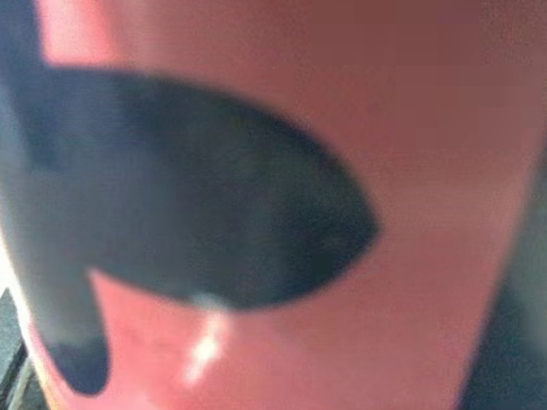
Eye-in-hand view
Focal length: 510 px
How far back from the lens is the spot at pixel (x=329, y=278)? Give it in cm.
Roughly 4.3 centimetres.
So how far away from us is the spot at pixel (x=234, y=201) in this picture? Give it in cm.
Roughly 4.1 centimetres.
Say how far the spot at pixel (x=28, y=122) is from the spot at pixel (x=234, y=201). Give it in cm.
Roughly 1.9 centimetres.
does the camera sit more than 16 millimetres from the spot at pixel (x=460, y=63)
Yep.
